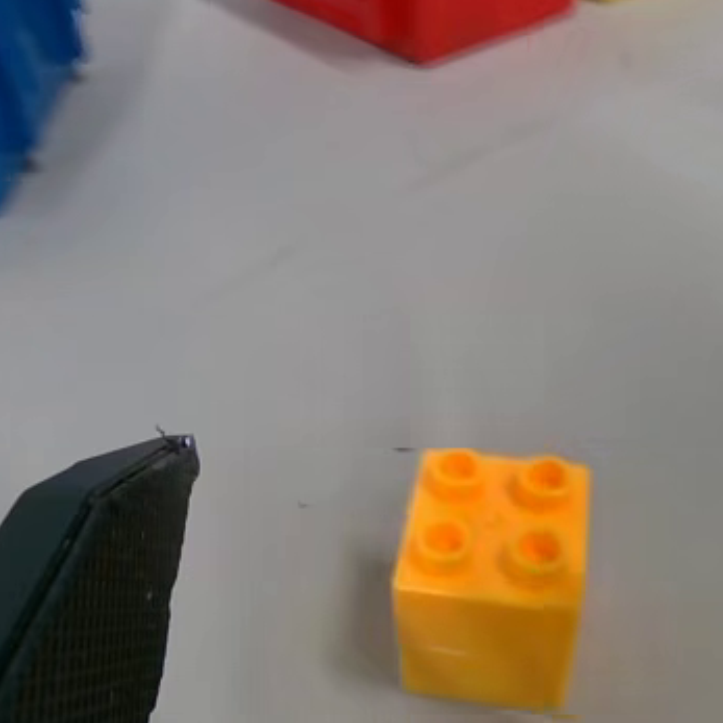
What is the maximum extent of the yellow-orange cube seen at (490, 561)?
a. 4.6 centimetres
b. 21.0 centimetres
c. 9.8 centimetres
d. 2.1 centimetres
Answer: a. 4.6 centimetres
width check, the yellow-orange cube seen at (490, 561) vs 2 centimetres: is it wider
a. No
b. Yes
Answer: b. Yes
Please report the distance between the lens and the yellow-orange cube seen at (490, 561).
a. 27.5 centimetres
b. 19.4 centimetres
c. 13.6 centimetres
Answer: c. 13.6 centimetres
